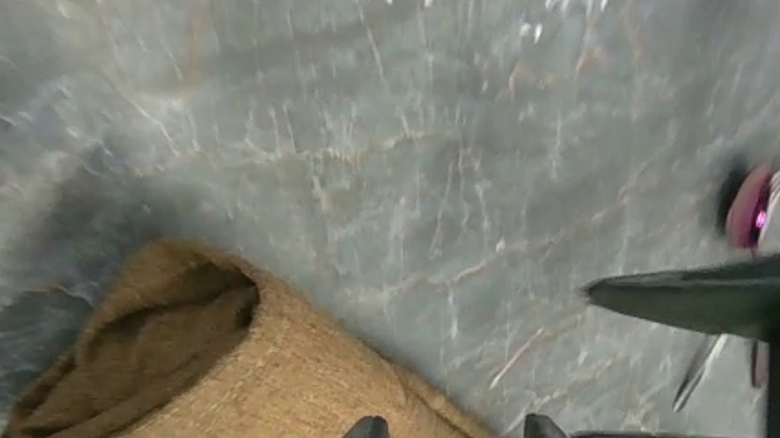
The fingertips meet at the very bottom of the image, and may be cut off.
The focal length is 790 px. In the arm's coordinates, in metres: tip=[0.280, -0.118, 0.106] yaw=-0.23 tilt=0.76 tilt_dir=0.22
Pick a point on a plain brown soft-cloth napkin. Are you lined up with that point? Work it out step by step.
Plain brown soft-cloth napkin: at (209, 387)
Going straight down, the gripper lands at: (290, 301)
Gap right in the picture: about -0.025 m
Gap up in the picture: about -0.011 m
Picture right, in the arm's axes = (cos(yaw), sin(yaw)) = (cos(-0.23), sin(-0.23)) = (0.974, -0.228)
Picture up, in the arm's axes = (-sin(yaw), cos(yaw)) = (0.228, 0.974)
Move = gap right * picture right + gap up * picture up = -0.025 * (0.974, -0.228) + (-0.011) * (0.228, 0.974) = (-0.027, -0.005) m
Target = tip + move = (0.280, -0.118) + (-0.027, -0.005) = (0.253, -0.123) m
Distance to move = sqrt((-0.027)^2 + (-0.005)^2) = 0.027 m
Lined up (within 0.02 m)? 0.027 >= 0.02, so no
